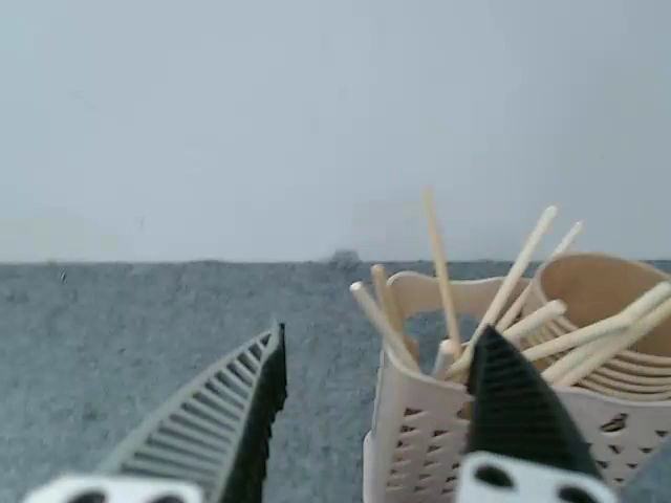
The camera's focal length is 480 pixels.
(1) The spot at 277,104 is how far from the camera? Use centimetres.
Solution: About 40.3 centimetres from the camera.
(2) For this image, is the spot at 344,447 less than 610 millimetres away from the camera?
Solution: yes
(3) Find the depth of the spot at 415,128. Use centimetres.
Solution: The depth is 41.8 centimetres.
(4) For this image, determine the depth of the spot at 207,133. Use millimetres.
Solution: The depth is 418 millimetres.
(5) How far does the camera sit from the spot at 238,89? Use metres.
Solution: Somewhere near 0.394 metres.
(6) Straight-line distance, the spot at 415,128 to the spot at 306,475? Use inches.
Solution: approx 11.4 inches
